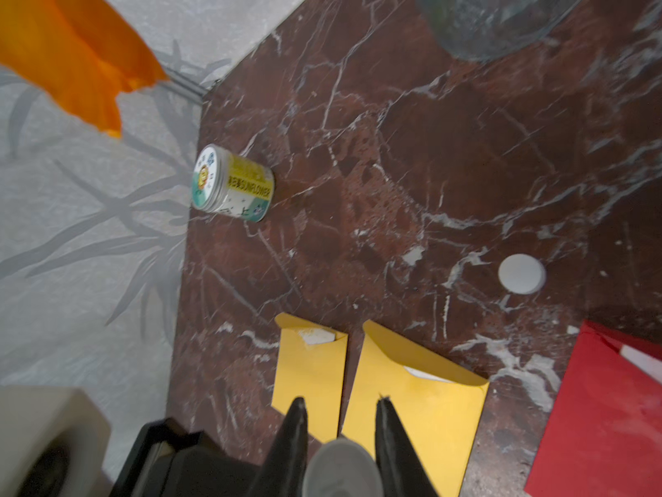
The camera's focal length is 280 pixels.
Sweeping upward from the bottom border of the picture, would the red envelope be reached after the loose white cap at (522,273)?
no
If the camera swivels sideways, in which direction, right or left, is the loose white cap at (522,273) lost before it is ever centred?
left
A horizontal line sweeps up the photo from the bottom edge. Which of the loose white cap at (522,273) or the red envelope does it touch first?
the red envelope
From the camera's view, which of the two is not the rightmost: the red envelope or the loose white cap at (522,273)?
the loose white cap
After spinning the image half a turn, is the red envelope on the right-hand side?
no
